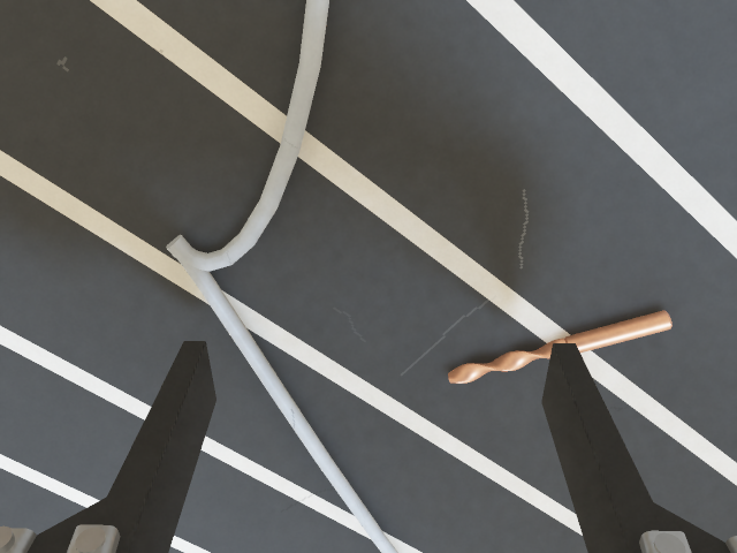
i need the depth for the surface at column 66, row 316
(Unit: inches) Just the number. 7.0
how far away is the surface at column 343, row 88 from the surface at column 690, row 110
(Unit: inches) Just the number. 3.2
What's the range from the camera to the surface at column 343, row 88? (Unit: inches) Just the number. 5.7
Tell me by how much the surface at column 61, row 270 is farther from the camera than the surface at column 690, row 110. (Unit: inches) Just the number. 1.0
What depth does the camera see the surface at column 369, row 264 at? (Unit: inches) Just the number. 6.6
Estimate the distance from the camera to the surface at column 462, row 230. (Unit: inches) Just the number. 6.4
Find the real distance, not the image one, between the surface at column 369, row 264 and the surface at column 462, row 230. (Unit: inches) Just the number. 1.0
